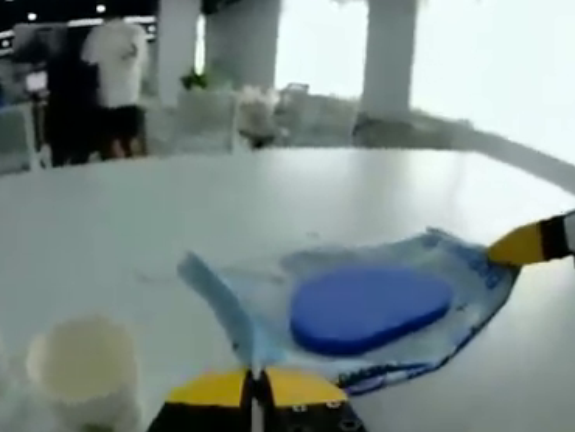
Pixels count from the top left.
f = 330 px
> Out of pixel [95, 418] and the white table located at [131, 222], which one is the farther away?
The white table located at [131, 222] is the farther one.
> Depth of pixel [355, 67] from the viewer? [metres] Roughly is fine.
About 3.08 m.
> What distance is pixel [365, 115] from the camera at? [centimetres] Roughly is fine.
Around 261 cm.
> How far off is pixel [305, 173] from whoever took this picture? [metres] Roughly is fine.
That's 0.83 m.
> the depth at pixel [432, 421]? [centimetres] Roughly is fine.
I'd say 21 cm.
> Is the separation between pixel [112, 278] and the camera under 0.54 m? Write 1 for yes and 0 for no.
1
